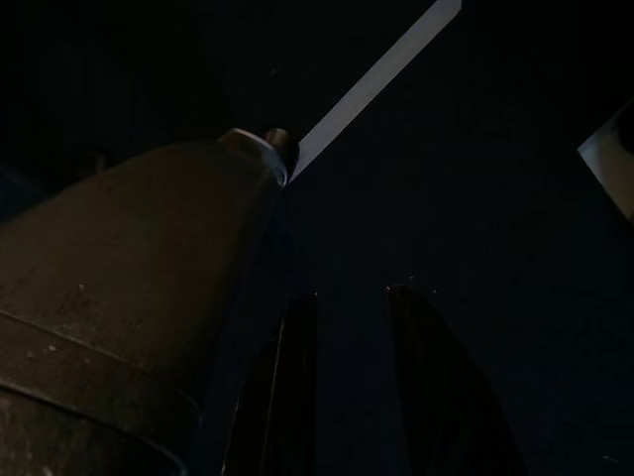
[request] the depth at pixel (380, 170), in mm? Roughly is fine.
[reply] 621 mm
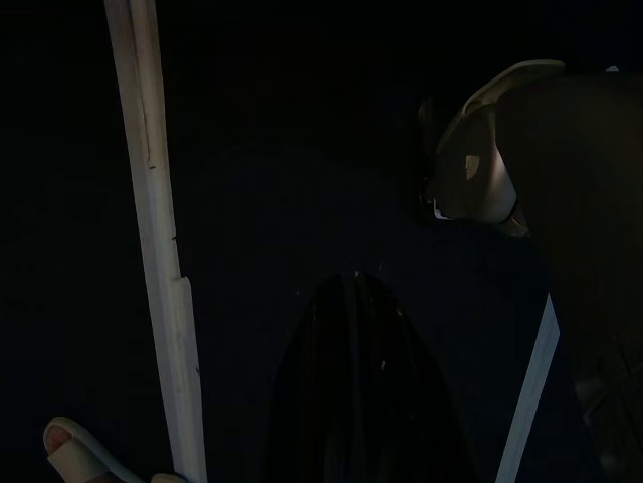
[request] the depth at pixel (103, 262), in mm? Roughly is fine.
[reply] 664 mm
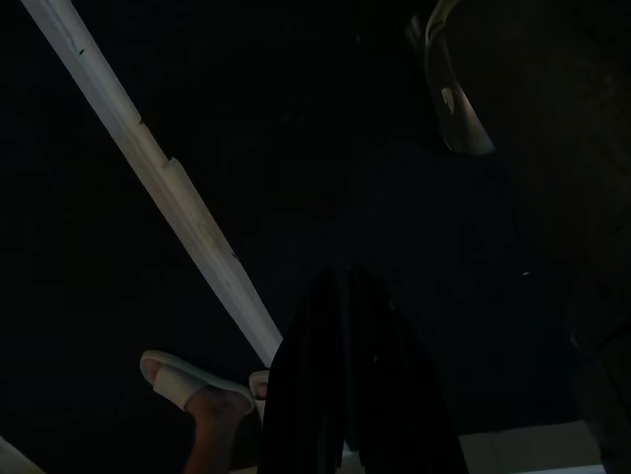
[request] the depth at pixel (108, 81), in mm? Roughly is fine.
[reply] 548 mm
